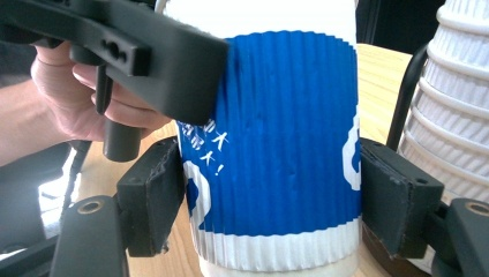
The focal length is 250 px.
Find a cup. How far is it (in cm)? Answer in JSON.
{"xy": [270, 158], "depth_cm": 6.4}
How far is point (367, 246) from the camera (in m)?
0.175
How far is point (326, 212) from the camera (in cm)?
6.8
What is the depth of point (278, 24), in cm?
6.0
